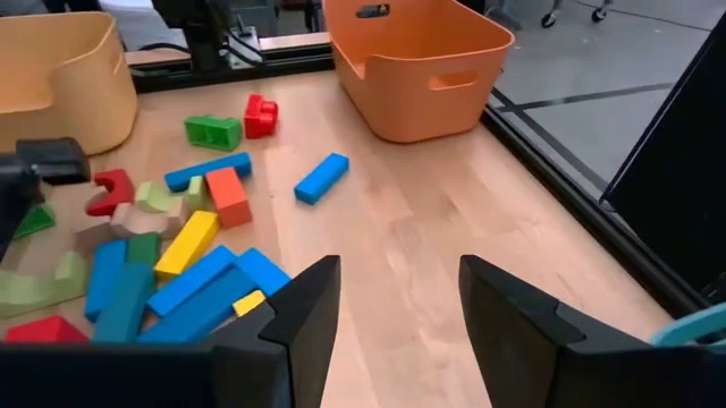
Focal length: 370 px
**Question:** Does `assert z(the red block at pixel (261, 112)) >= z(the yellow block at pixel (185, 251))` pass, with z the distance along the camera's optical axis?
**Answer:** yes

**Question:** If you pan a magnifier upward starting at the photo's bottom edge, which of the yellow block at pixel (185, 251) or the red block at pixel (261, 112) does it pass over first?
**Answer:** the yellow block

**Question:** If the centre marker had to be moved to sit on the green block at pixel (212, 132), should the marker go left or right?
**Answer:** left

